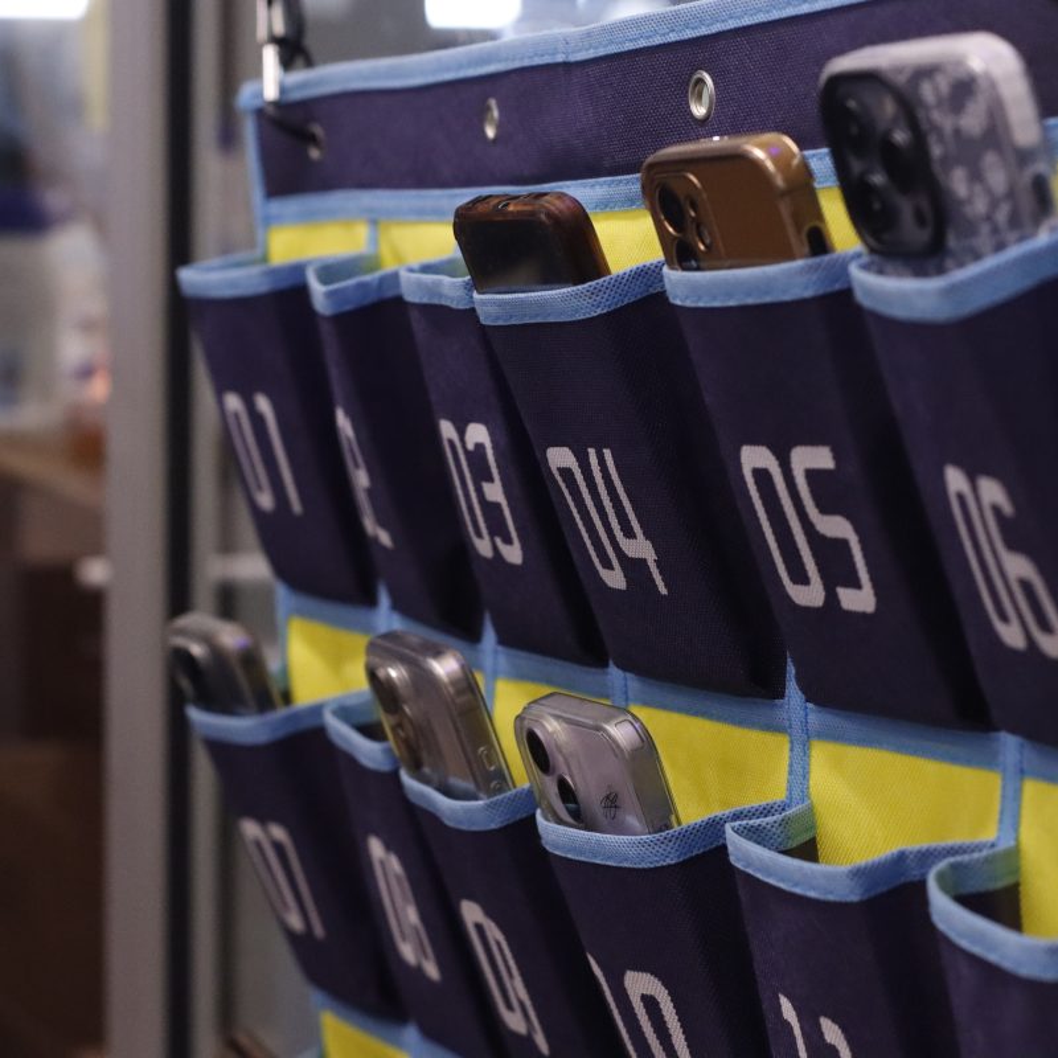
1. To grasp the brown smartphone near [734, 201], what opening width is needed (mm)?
61
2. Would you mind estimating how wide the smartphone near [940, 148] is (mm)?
72
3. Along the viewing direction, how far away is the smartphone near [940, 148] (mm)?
738
